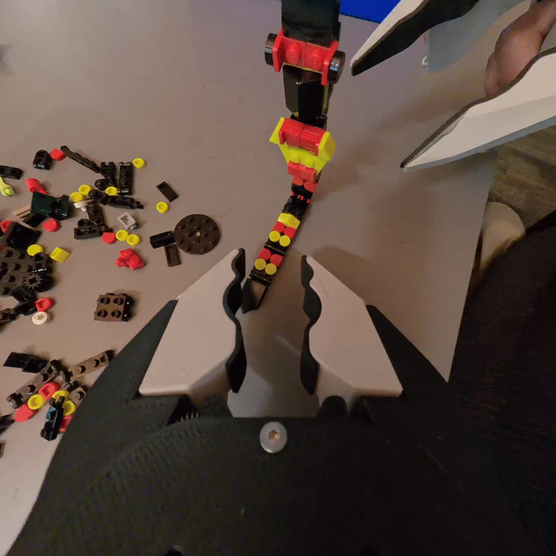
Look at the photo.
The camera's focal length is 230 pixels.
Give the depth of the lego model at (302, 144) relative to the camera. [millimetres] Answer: 109 millimetres
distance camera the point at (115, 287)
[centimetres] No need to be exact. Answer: 16 centimetres
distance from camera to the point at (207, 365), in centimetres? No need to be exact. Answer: 7 centimetres
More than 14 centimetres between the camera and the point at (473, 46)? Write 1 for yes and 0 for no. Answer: 1
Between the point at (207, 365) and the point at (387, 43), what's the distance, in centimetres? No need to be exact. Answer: 16 centimetres
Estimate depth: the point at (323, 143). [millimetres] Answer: 102 millimetres
